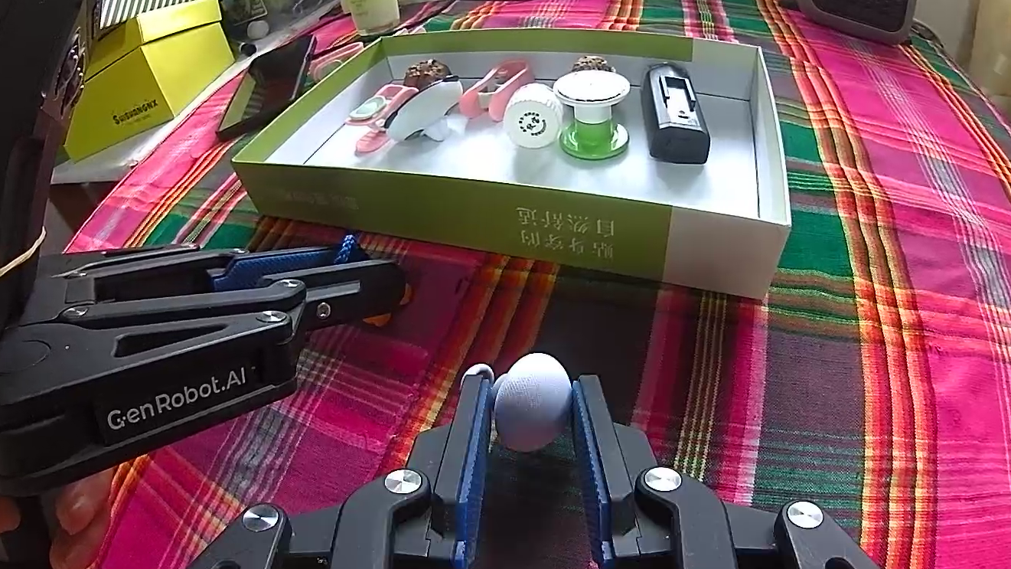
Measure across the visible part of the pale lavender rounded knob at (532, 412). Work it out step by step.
True span ≈ 2.5 cm
Opposite edges: (531, 354), (534, 451)
Span in pixels = √((534 − 531)² + (451 − 354)²) = 97 px
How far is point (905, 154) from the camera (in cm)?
19.3
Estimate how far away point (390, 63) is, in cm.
29.4
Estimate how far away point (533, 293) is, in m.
0.166
